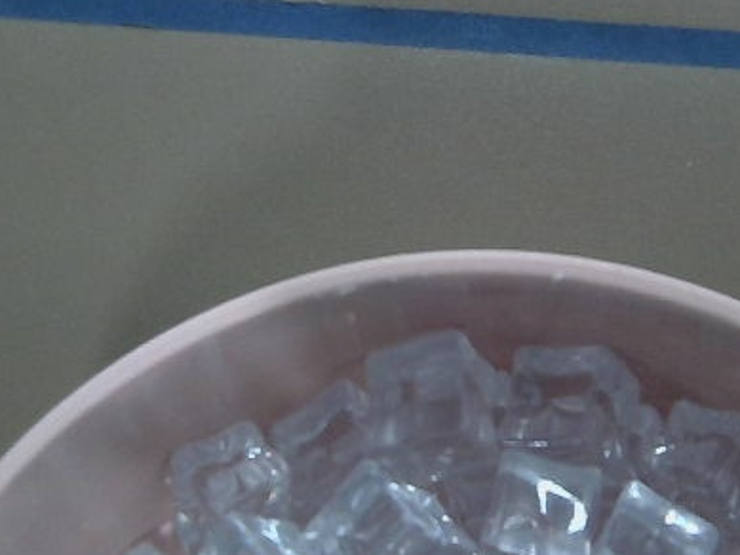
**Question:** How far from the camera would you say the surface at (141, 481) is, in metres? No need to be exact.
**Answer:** 0.18 metres

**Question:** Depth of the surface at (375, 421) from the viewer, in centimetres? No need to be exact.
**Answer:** 18 centimetres

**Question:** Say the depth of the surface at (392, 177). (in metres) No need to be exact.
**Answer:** 0.23 metres

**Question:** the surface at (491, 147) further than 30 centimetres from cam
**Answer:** no

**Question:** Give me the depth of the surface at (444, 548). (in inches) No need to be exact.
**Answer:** 7 inches

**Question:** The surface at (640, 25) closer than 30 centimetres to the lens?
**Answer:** yes

